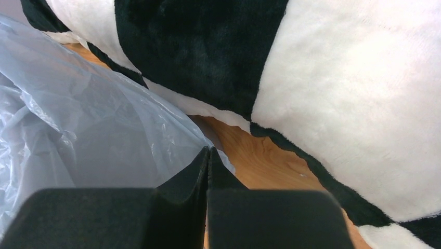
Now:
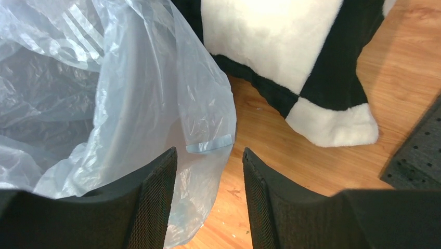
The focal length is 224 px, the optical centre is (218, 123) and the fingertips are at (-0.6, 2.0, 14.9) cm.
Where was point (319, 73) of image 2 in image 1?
out of view
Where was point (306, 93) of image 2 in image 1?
[413, 226]
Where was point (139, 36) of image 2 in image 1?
out of view
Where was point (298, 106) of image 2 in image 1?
[390, 231]
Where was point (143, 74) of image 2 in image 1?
out of view
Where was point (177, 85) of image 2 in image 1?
out of view
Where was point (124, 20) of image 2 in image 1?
out of view
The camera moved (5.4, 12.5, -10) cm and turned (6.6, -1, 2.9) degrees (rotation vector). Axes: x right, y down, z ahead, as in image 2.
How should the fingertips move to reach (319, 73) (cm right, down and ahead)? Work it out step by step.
In image 1: out of view, so can't triangulate
Depth: about 23.8 cm
Right of the camera = (x - centre x) * depth / focal length = (319 - 218) * 23.8 / 224 = 10.7 cm
Down from the camera = (y - centre y) * depth / focal length = (73 - 123) * 23.8 / 224 = -5.3 cm
Offset = (right, down, depth) - fingertips = (10.7, -5.3, 23.8) - (-0.6, 2.0, 14.9) = (11.3, -7.3, 8.9) cm
Is that point where the fingertips would close? no
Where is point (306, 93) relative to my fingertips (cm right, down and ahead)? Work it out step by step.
In image 1: (413, 226)
Lens distortion: small
With the camera's turn undone = (413, 226) rotated by (-6.6, 1, -2.9) degrees = (438, 250)
Parallax in y = 250 - 93 = 157 px
Pixels from centre = 250 - 123 = 127 px
Depth = (focal length * move down - pixels from centre * move ahead) / parallax = (224 * 12.5 - 127 * (-10)) / 157 = (2800 - (-1270)) / 157 = 4070 / 157 = 25.9 cm
Right of the camera = (x - centre x) * depth / focal length = (306 - 218) * 25.9 / 224 = 10.2 cm
Down from the camera = (y - centre y) * depth / focal length = (93 - 123) * 25.9 / 224 = -3.5 cm
Offset = (right, down, depth) - fingertips = (10.2, -3.5, 25.9) - (-0.6, 2.0, 14.9) = (10.8, -5.5, 11.0) cm
Is that point where the fingertips would close? no
